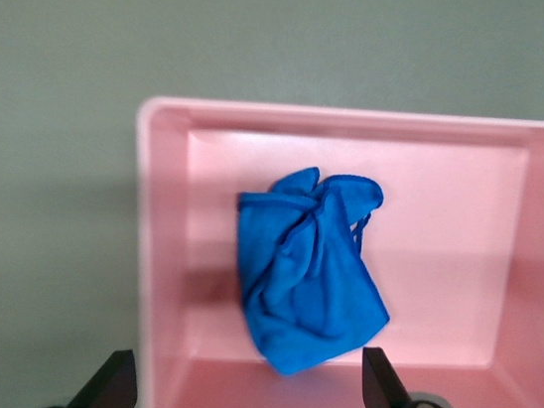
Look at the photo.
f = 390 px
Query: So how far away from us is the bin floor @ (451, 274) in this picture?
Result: approximately 0.354 metres
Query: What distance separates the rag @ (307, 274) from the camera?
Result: approximately 0.324 metres
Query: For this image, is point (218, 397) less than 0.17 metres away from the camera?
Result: no
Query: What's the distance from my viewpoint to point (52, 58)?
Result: approximately 0.320 metres
